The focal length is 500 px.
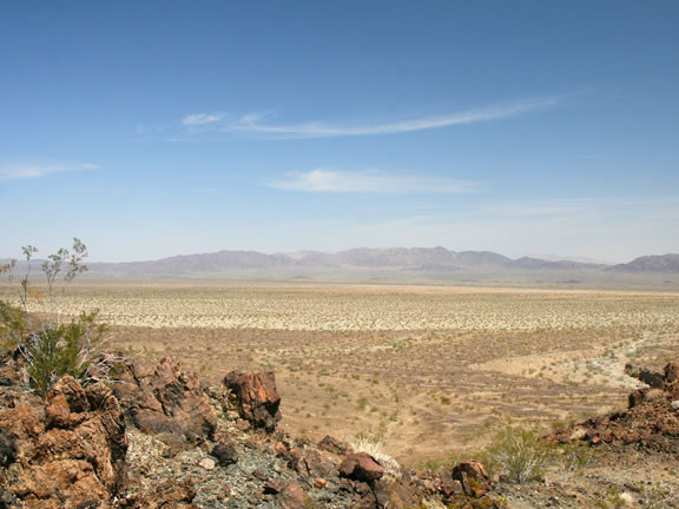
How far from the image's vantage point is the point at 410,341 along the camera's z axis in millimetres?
33532

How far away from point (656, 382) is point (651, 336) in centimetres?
2169

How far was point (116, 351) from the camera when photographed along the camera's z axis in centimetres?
898

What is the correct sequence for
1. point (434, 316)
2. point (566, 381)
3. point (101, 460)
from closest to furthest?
point (101, 460), point (566, 381), point (434, 316)

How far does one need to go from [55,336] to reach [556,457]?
8.92 metres

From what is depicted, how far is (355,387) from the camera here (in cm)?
2029

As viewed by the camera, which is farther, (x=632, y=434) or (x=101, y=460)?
(x=632, y=434)

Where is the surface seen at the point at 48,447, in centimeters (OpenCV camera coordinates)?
(-269, 181, 493)

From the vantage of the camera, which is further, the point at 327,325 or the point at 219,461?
the point at 327,325

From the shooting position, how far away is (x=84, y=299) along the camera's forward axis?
6484 cm

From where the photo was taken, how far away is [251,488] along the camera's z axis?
5.84 metres

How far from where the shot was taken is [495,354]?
28.2 m

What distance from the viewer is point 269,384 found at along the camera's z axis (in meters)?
8.86

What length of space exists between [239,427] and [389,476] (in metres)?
2.61

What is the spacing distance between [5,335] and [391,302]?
6103 centimetres

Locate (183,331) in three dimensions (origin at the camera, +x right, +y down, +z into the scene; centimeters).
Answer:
(-1123, 571, 3774)

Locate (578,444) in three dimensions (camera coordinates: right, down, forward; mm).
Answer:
(4947, 3958, 9796)

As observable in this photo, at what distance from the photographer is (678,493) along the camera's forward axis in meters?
7.26

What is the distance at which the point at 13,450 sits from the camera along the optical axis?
4.77 m

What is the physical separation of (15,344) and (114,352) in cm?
166

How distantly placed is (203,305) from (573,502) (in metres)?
56.5

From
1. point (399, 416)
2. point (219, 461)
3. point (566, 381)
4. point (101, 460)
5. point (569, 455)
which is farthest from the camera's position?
point (566, 381)

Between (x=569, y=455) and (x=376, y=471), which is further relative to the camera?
(x=569, y=455)
